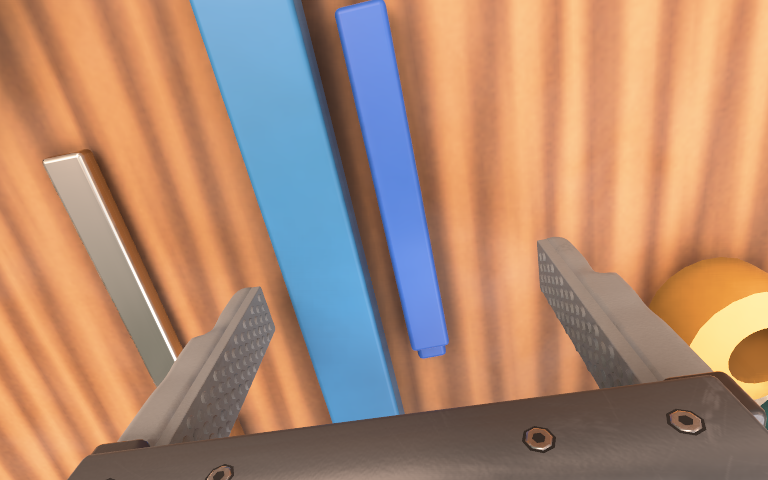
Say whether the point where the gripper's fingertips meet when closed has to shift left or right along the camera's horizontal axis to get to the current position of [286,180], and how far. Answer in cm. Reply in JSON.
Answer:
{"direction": "left", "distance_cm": 3.9}

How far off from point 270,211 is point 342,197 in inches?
1.01

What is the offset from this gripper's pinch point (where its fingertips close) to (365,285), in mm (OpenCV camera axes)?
(-13, 0, 3)

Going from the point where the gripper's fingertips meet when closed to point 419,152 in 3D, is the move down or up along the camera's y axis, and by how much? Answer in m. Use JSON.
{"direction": "up", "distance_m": 0.050}

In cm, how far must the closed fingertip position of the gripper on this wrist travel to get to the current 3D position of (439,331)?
3.0

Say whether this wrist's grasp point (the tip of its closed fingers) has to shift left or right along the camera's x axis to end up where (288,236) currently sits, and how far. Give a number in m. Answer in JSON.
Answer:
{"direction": "left", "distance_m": 0.040}

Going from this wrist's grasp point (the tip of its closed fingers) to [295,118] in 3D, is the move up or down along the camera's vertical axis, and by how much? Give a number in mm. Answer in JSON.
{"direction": "up", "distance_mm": 56}

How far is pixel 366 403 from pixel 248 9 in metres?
0.153

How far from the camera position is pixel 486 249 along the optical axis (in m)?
0.182

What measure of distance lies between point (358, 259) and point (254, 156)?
0.051m

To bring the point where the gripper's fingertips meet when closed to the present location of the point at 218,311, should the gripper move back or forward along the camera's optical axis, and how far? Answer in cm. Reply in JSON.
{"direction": "forward", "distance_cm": 2.9}

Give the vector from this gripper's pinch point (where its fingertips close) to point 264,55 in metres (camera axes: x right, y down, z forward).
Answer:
(-0.042, -0.073, -0.029)

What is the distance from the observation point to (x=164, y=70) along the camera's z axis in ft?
0.506

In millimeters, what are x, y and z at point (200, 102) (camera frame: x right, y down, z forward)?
(-66, -49, 159)

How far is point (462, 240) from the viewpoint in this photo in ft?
0.593

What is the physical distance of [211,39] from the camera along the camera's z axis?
0.132 m

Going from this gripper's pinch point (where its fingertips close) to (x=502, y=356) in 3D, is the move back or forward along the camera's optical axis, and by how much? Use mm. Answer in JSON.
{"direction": "forward", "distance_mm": 40}

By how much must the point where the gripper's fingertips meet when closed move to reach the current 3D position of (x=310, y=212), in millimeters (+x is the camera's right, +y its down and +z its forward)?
(-31, -27, -10)

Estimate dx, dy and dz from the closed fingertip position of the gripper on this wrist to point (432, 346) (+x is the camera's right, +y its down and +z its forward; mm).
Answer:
(14, 27, 18)

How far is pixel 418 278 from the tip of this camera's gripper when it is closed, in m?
0.010
